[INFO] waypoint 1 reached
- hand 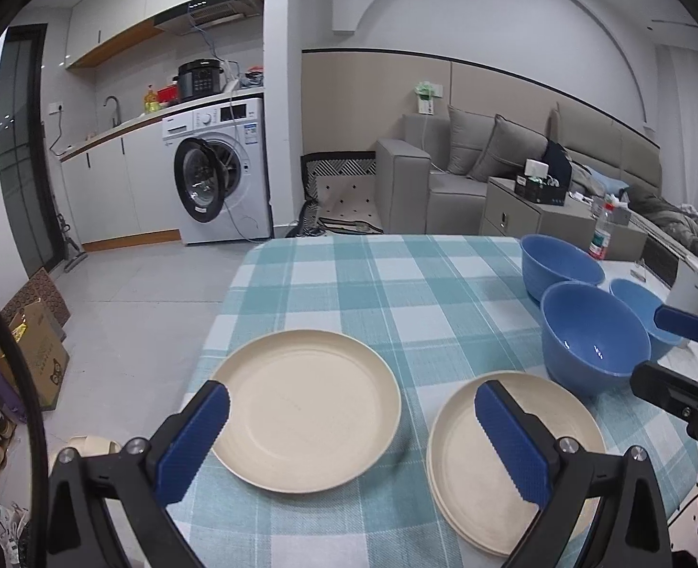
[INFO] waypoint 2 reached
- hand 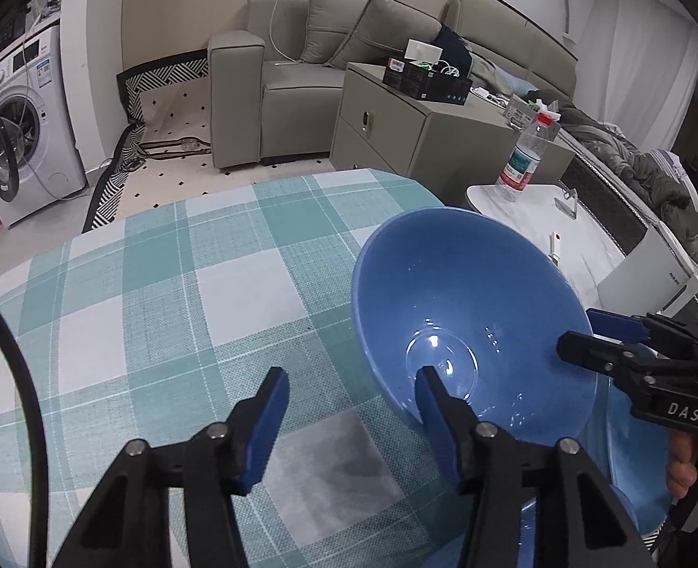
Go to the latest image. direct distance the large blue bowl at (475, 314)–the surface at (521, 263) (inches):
2
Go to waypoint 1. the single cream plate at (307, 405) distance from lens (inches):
11
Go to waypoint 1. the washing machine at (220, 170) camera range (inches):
49
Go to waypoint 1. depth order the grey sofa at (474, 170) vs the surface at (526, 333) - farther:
grey sofa at (474, 170)
